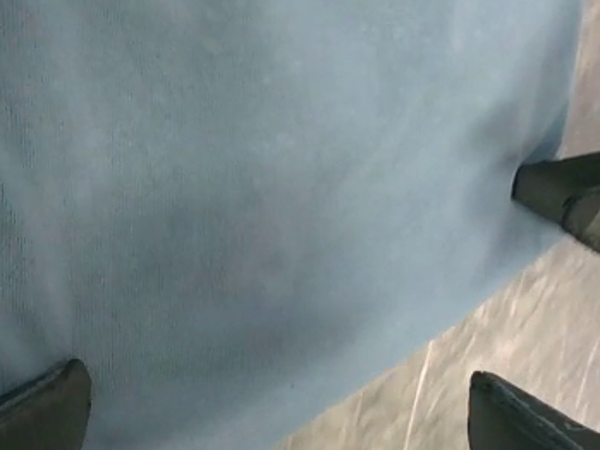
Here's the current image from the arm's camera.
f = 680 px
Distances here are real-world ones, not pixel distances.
The straight-line distance between pixel [513, 401] and pixel [281, 165] is 9 centimetres.
Seen from the camera, pixel [444, 67] lies at a depth of 23 centimetres.
The range from the camera to pixel [36, 170] is 14 centimetres.
In camera coordinates, pixel [153, 2] has a depth of 15 centimetres.
